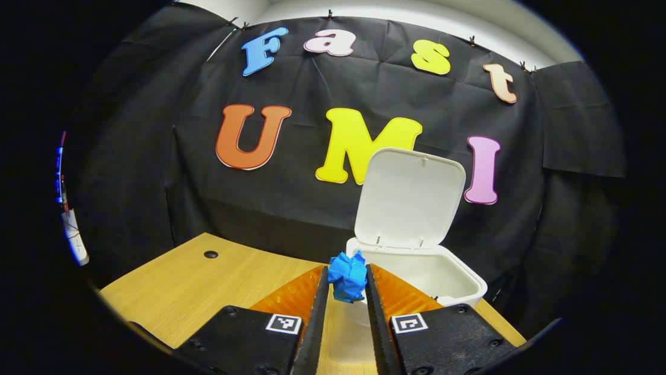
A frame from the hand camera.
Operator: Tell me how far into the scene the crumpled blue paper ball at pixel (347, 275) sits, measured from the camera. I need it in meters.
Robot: 0.127 meters
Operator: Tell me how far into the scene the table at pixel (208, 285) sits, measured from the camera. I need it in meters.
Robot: 0.375 meters
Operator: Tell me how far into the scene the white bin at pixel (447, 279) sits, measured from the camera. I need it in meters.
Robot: 0.249 meters
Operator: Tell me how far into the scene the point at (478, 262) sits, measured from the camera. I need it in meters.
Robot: 0.556 meters
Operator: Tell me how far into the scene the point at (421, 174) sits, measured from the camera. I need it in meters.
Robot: 0.286 meters
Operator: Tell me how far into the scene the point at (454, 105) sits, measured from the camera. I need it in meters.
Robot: 0.609 meters
